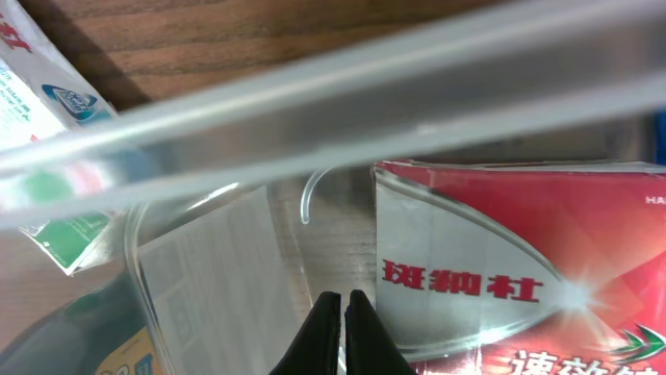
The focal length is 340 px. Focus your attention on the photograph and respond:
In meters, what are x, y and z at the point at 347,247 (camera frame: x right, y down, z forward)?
(0.004, 0.022, 0.127)

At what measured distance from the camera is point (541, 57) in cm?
9.9

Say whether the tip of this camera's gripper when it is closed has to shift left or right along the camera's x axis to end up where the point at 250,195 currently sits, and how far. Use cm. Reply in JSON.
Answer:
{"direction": "left", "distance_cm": 3.2}

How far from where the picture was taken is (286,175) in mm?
126

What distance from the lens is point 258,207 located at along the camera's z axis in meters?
0.131

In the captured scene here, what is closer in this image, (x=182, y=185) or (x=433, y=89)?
(x=433, y=89)

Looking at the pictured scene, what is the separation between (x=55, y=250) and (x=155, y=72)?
7.5cm

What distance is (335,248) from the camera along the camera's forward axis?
12.8cm

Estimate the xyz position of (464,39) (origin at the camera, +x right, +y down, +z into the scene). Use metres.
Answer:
(0.039, -0.045, 0.102)

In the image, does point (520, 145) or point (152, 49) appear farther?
point (152, 49)

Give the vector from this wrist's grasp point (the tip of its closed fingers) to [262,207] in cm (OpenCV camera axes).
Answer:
(-2.7, -2.6, 3.6)

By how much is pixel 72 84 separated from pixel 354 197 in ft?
0.364

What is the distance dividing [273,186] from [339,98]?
0.136 feet

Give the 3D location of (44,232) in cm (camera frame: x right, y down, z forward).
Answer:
(-10.6, 1.6, 12.1)

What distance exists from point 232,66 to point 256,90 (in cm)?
1.3

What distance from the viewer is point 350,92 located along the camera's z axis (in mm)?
113

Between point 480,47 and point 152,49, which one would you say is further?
point 152,49

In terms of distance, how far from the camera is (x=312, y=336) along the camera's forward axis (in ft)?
0.219

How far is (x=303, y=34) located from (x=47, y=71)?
0.092m

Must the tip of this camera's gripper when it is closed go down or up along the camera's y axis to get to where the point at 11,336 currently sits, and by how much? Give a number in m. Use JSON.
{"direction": "down", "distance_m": 0.049}

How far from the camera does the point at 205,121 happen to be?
0.126 m

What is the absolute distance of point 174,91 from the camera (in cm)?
12.8

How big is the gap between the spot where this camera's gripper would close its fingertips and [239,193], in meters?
0.059

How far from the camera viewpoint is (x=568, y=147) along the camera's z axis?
10.3cm

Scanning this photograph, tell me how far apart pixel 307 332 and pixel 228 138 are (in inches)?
3.25
